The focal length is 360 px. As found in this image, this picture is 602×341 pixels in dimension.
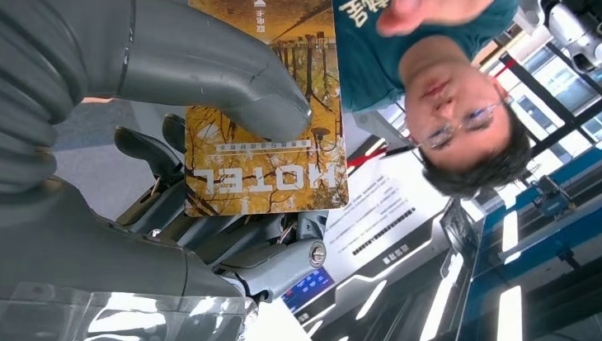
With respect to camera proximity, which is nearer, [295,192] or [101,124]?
[295,192]

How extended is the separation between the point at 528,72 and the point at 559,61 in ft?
1.56

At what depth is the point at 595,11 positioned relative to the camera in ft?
4.86

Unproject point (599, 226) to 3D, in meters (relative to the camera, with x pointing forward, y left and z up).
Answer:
(3.390, -2.857, -0.538)

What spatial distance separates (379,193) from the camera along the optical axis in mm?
7107

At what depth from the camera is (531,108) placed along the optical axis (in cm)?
628.3

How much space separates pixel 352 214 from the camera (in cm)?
732.1

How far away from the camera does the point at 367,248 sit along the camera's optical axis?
721.2 cm

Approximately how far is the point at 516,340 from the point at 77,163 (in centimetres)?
317.8

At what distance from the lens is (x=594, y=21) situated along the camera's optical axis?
58.41 inches

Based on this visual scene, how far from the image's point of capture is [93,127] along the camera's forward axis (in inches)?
74.17

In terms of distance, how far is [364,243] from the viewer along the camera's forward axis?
7.25 meters

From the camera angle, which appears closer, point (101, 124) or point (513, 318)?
point (101, 124)

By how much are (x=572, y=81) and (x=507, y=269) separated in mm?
4172

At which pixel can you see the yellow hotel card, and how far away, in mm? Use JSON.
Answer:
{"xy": [266, 193], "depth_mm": 121}

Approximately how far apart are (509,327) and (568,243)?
1.42 meters

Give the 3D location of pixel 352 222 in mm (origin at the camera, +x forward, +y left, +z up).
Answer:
(7329, -1061, -1070)

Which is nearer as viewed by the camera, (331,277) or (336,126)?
(336,126)
